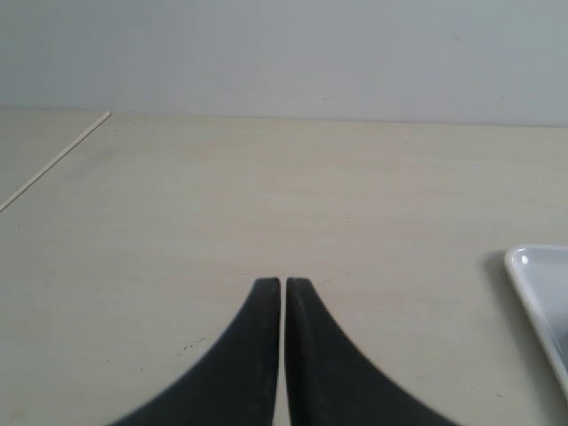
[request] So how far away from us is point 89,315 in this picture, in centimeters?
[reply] Approximately 35.0 centimeters
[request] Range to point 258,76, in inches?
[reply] Approximately 24.7 inches
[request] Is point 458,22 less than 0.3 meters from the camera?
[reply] No
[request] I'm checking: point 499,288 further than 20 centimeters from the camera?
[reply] Yes
